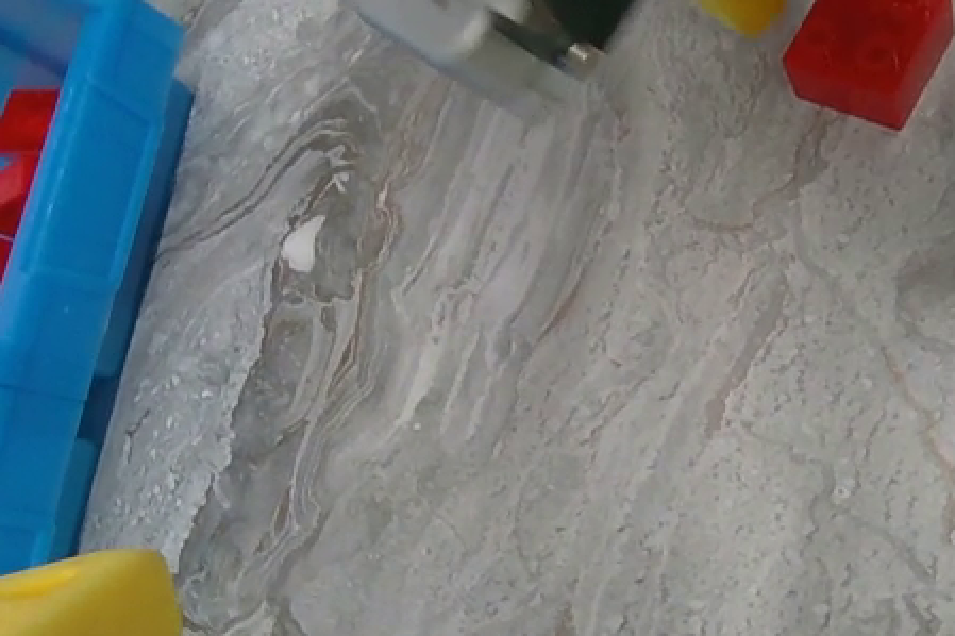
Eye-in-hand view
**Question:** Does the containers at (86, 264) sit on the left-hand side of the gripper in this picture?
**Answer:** yes

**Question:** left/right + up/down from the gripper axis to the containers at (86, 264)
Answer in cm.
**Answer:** 17.9 to the left, 4.9 down

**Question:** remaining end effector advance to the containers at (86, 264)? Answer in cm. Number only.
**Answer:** 20.0

